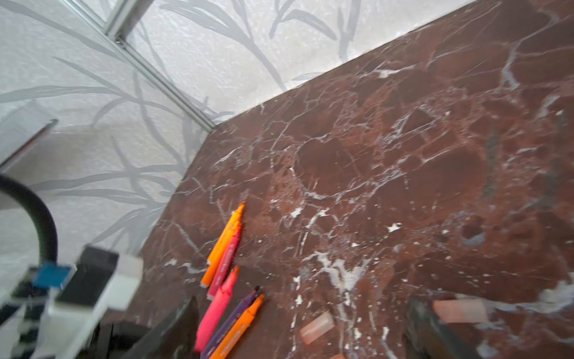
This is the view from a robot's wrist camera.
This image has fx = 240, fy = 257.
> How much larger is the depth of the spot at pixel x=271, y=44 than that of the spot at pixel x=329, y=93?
98mm.
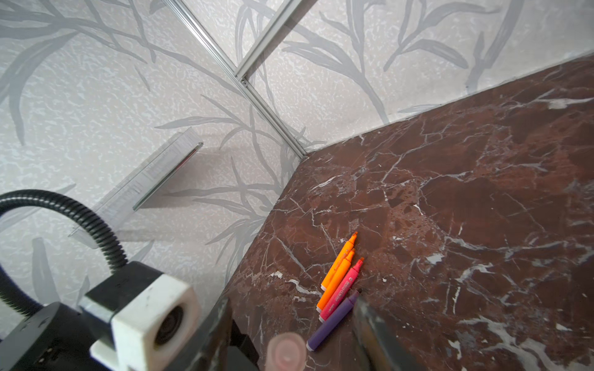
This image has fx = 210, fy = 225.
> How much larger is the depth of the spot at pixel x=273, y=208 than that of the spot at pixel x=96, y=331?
671mm.
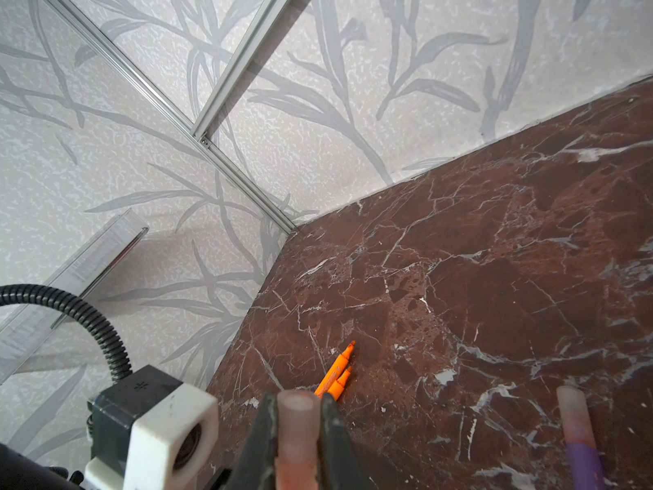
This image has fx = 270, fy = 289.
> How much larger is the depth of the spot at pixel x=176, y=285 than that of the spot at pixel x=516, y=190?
283mm.
